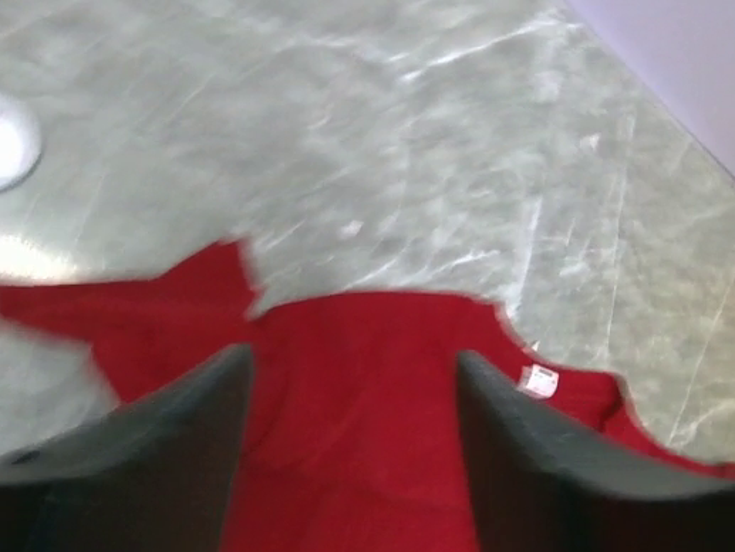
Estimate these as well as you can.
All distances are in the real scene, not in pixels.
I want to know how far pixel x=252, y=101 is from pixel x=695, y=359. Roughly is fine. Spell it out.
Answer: forty-eight centimetres
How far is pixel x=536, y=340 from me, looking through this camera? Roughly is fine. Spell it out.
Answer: forty-three centimetres
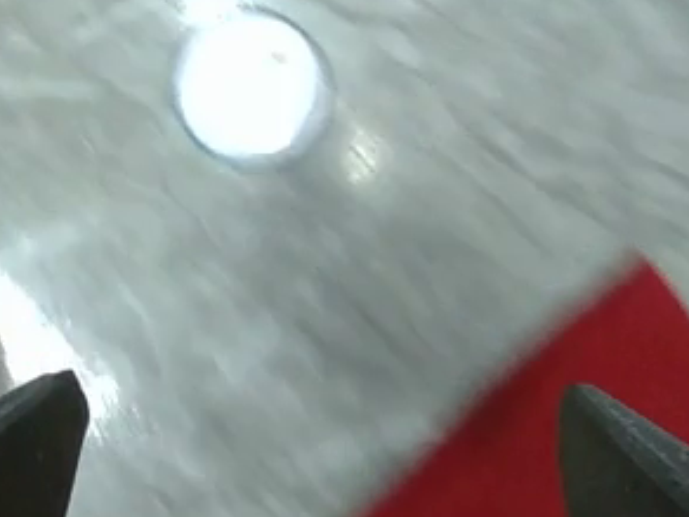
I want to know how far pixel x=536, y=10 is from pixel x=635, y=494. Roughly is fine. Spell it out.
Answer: nineteen centimetres
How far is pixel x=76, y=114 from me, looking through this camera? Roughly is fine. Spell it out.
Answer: twenty-six centimetres
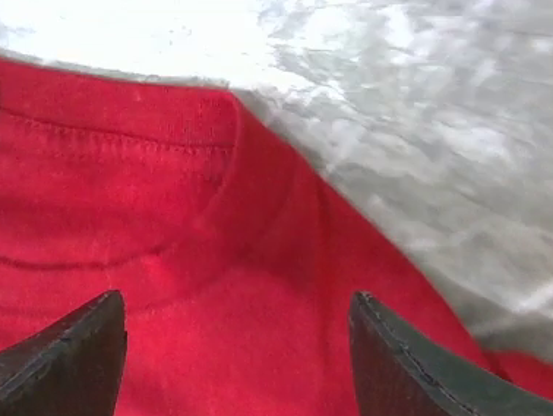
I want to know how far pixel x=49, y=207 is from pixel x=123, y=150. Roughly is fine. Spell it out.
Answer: three centimetres
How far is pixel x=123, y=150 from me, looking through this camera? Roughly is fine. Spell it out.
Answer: seventeen centimetres
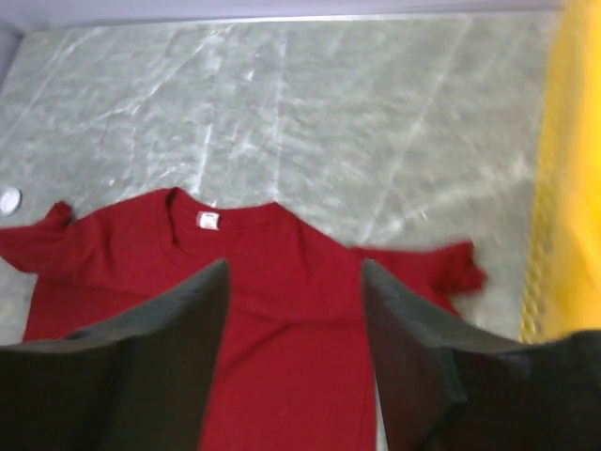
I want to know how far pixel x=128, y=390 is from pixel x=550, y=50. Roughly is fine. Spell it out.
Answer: fifty centimetres
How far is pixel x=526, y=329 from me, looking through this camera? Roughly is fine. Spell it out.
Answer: thirty-four centimetres
